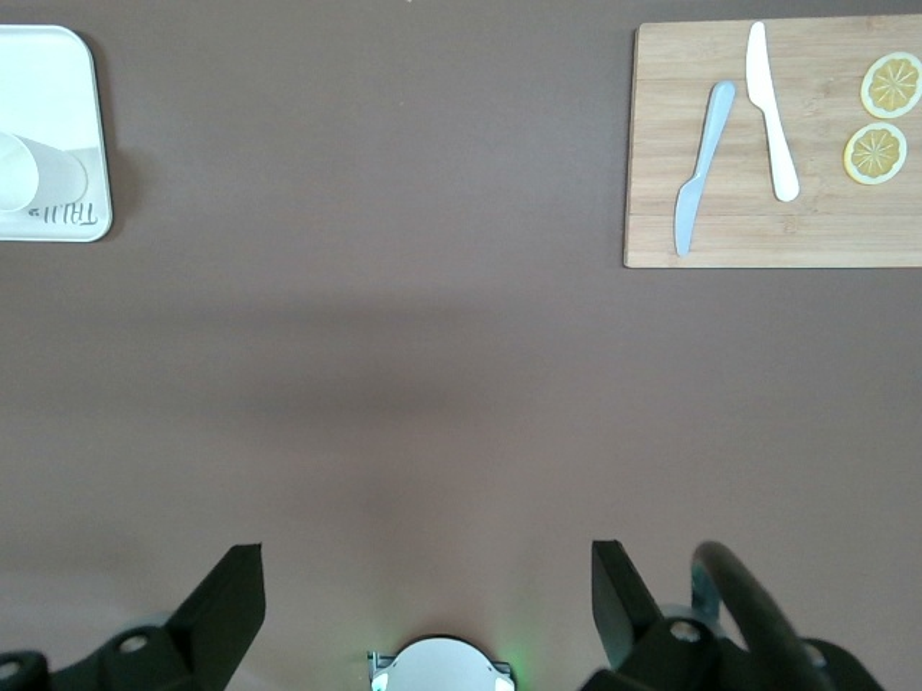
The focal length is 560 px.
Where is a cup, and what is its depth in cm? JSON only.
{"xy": [39, 176], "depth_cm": 54.3}
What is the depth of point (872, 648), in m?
0.691
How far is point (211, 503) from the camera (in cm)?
69.8
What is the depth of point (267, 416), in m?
0.667
